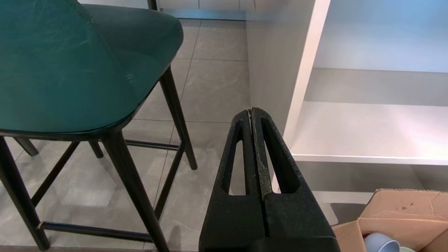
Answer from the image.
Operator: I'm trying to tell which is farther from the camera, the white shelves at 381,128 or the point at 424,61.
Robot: the point at 424,61
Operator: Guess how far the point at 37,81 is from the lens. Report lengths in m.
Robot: 0.324 meters
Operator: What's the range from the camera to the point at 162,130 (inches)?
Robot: 47.8 inches
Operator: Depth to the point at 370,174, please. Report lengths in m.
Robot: 0.885 meters
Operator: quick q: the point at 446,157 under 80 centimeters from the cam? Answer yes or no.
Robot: yes
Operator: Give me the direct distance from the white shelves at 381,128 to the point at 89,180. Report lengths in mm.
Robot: 992 millimeters
